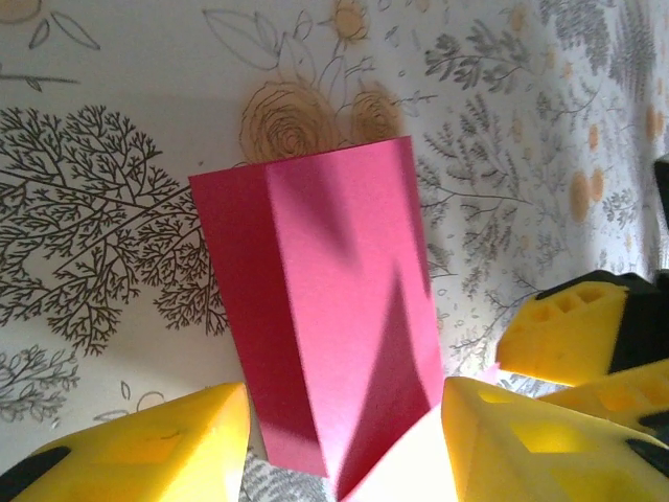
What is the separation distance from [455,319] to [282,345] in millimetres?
119

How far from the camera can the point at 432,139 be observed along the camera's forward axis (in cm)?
18.7

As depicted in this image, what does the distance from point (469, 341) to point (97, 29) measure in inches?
7.87

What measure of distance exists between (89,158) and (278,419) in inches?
3.51

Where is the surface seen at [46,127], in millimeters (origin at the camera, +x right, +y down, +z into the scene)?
(-67, -29, 93)

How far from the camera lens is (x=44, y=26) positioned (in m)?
0.092

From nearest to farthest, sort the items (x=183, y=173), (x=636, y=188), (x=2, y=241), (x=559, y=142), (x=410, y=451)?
1. (x=2, y=241)
2. (x=183, y=173)
3. (x=410, y=451)
4. (x=559, y=142)
5. (x=636, y=188)

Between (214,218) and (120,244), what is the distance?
0.025 m

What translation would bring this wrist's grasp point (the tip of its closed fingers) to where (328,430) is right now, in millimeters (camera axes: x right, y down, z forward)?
(-4, 17, 23)

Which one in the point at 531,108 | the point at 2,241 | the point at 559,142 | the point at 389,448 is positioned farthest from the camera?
the point at 559,142

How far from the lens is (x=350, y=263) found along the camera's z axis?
123 mm

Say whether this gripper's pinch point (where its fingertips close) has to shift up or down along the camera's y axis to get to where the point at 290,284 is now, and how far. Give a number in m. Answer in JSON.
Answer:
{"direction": "up", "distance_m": 0.026}

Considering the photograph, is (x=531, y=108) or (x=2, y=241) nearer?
(x=2, y=241)

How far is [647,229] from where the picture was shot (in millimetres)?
440

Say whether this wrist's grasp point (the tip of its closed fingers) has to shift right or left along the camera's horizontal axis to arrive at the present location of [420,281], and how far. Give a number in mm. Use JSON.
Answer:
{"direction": "right", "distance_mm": 31}

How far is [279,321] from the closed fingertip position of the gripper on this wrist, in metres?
0.028

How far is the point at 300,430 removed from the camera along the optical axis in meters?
0.119

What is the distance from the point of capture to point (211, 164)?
11.9cm

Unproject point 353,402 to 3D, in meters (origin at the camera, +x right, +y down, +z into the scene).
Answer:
(0.005, 0.046, 0.124)

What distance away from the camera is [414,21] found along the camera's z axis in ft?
0.577

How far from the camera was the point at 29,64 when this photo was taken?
9.1 centimetres

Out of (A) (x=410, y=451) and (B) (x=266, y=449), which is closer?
(B) (x=266, y=449)

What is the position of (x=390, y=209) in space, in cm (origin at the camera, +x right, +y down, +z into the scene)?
(1.8, -1.5, 14.1)

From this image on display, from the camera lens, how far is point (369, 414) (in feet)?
0.427

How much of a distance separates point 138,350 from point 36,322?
24mm

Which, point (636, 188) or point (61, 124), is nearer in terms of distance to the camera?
point (61, 124)

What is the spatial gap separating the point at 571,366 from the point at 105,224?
205 millimetres
